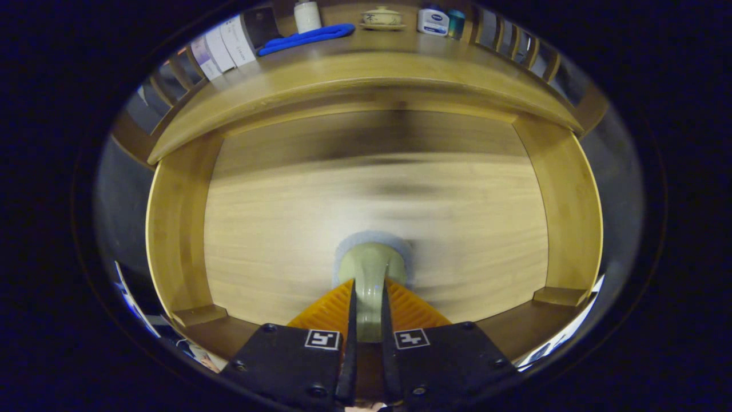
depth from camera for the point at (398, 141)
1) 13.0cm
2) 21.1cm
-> 2
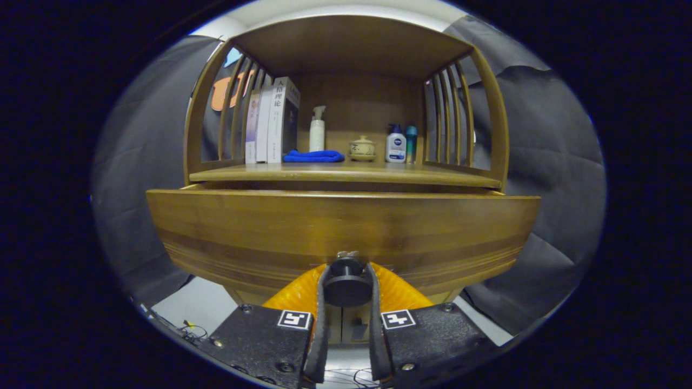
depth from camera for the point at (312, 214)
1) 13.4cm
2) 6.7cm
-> 1
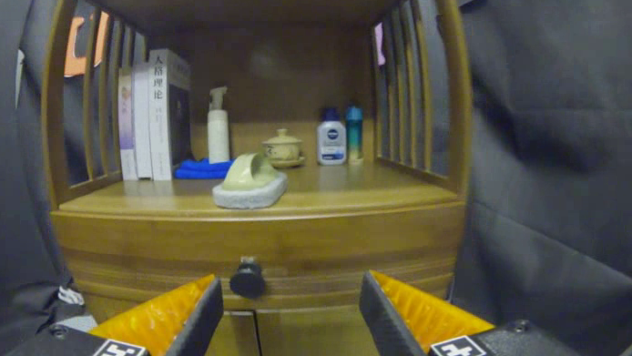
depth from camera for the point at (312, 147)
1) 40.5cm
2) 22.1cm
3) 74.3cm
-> 3
